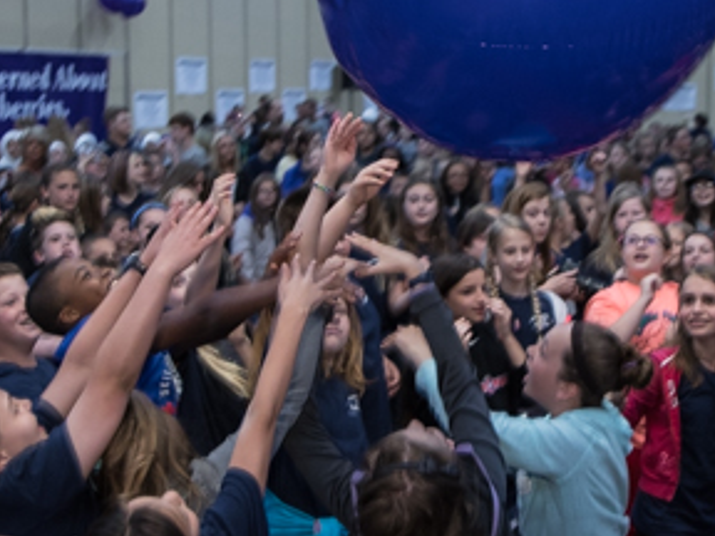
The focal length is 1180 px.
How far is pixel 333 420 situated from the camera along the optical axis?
328 cm

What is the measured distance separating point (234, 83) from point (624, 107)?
17083mm

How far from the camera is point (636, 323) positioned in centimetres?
436

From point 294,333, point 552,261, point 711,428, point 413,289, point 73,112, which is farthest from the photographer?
point 73,112

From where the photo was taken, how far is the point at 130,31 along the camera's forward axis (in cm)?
1717

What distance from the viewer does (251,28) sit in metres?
19.4

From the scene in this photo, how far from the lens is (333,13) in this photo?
8.04 ft

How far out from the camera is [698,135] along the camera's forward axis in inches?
598

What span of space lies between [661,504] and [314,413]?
120 cm

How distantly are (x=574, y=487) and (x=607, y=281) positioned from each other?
3040mm

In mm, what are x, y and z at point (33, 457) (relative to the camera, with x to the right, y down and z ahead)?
(-581, 343, 2260)

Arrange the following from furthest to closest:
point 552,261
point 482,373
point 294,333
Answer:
point 552,261, point 482,373, point 294,333

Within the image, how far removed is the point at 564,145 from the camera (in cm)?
246

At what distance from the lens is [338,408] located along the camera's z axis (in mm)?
3299

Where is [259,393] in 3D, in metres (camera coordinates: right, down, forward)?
(-0.17, 0.22, 2.15)

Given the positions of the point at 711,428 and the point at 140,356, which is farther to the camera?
the point at 711,428

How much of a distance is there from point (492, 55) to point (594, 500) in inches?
46.8

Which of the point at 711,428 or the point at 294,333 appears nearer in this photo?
the point at 294,333

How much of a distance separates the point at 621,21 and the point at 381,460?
0.95 m

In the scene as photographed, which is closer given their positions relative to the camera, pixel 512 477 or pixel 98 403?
pixel 98 403

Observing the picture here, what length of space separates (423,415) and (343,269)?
188cm

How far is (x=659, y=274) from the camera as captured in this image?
5028mm

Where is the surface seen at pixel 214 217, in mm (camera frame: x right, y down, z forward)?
(-276, -102, 2384)
